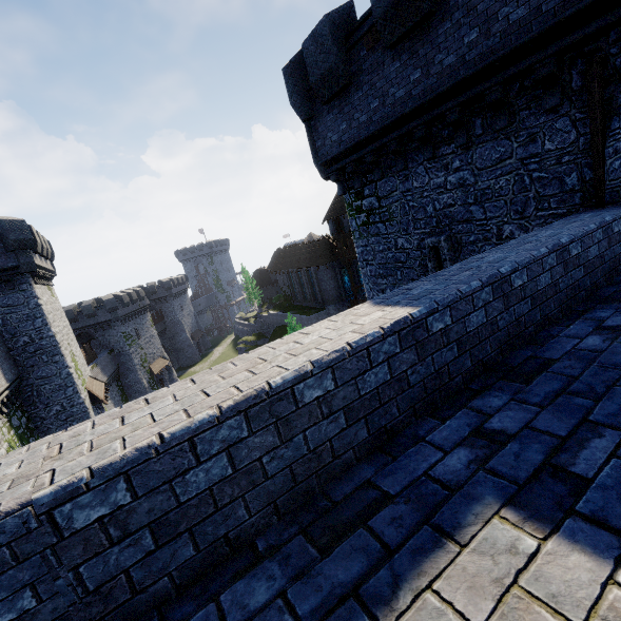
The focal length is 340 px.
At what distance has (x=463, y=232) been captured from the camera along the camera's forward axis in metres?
9.25

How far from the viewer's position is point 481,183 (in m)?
8.43

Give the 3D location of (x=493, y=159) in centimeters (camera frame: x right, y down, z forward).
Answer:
(435, -357, 800)

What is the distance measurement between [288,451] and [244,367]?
0.79 metres

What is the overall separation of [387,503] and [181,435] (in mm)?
1524

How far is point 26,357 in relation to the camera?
21.6 metres

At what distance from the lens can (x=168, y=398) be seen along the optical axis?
2.66 meters

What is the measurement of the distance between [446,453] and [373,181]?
1023 cm

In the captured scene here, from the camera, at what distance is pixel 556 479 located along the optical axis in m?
2.25

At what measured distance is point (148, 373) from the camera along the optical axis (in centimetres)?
4993

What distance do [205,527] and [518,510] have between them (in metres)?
2.00

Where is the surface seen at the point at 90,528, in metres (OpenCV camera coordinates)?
(-1.23, 1.22, 1.88)

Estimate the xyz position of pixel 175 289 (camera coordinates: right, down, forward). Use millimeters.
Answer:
(-26836, -4171, 67195)

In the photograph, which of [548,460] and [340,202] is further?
[340,202]

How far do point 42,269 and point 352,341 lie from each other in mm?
30002

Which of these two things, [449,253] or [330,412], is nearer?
[330,412]

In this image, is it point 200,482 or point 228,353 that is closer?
point 200,482

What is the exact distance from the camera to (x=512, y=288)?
398cm

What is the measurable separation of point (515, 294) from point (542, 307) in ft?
2.23

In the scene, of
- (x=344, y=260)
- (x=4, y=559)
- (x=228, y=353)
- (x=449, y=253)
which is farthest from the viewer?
(x=228, y=353)

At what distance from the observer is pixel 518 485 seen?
7.44ft

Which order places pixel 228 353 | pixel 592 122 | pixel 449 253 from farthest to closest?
pixel 228 353 > pixel 449 253 > pixel 592 122

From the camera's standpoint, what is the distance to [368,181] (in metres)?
11.5
